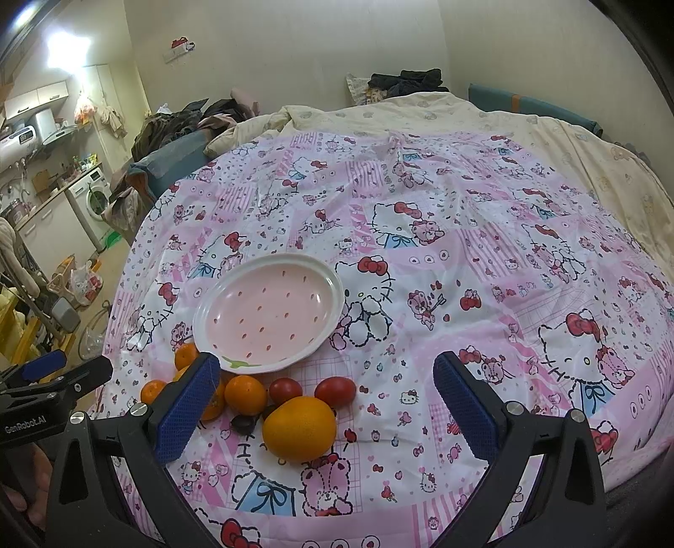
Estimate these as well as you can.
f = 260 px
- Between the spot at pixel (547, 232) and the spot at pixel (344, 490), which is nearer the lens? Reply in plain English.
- The spot at pixel (344, 490) is closer.
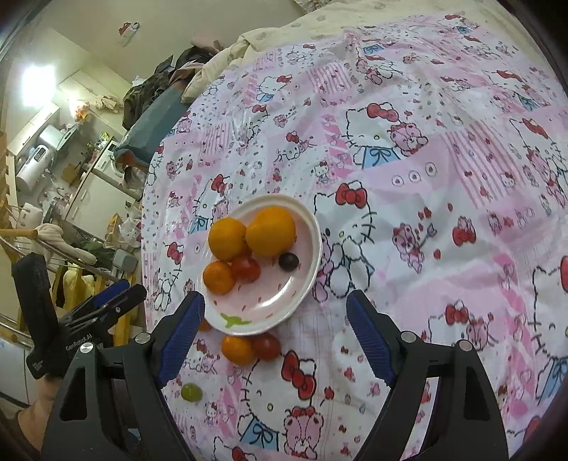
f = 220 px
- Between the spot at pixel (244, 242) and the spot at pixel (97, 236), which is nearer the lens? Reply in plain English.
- The spot at pixel (244, 242) is closer.
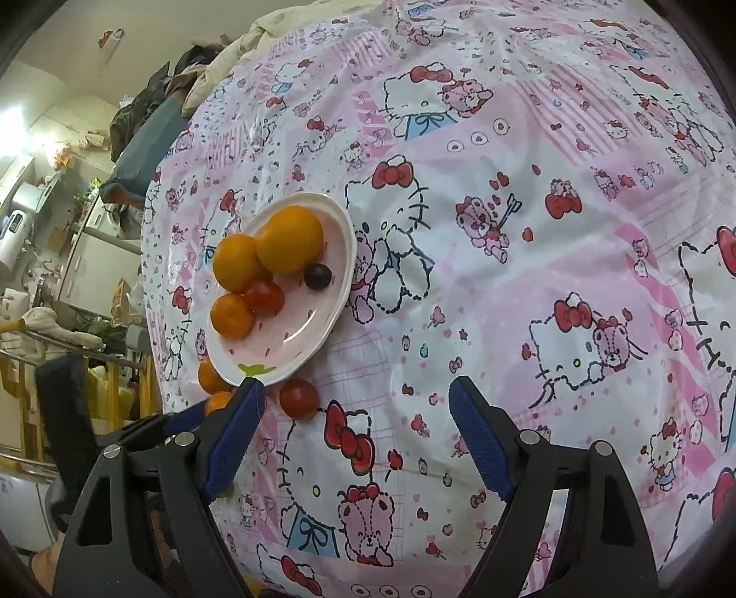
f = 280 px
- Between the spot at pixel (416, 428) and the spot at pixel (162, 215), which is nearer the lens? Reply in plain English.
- The spot at pixel (416, 428) is closer.
